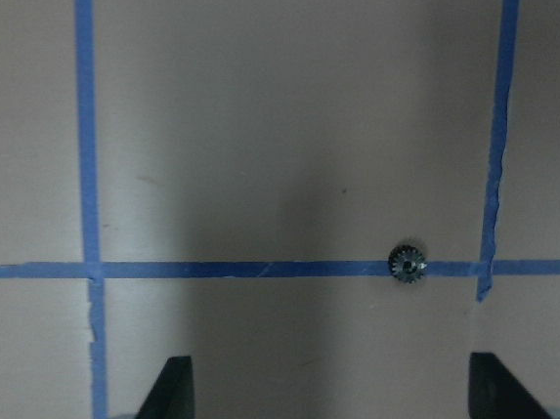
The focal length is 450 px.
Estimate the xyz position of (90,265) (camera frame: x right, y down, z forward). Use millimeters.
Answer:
(-116, 34, 282)

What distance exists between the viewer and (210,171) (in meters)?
0.274

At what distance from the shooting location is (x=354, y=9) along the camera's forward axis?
259 mm

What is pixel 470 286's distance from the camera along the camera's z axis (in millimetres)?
288

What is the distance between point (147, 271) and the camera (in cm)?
28.3

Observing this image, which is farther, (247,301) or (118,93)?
(247,301)

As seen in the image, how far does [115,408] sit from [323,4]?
282 mm

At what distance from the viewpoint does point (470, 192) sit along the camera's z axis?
0.278 m

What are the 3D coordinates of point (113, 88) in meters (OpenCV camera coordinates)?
(-0.096, -0.070, 0.265)

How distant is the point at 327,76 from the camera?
26.5cm

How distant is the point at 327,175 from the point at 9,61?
195mm

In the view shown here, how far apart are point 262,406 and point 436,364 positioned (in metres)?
0.117

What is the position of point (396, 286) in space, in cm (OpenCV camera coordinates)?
(7.4, 4.9, 28.7)

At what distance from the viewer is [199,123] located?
0.882 feet

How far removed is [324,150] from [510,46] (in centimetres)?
12.6

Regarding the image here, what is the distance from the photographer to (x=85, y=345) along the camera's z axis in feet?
0.952

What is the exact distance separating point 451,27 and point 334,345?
0.207 meters

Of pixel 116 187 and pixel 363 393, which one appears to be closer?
pixel 116 187

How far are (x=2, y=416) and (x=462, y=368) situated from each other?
0.300m

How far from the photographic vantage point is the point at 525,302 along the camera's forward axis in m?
0.290

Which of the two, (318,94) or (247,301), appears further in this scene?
(247,301)
